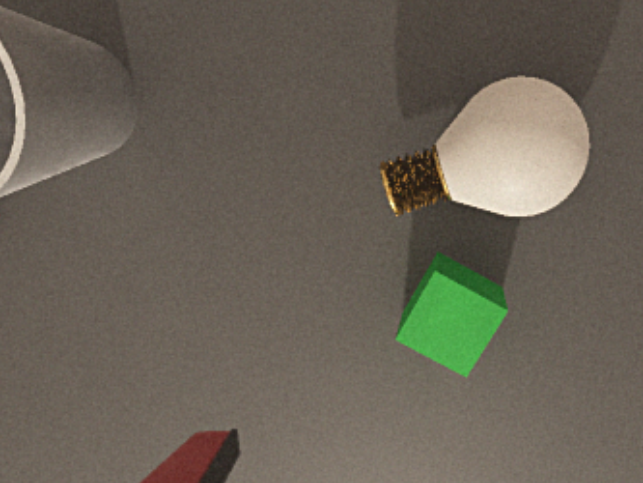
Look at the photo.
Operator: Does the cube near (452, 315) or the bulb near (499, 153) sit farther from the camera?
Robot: cube
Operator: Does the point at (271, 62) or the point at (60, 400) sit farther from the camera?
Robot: point at (60, 400)
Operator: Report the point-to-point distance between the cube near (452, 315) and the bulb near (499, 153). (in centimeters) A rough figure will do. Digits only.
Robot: 8
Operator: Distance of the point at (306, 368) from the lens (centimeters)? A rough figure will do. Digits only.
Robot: 34
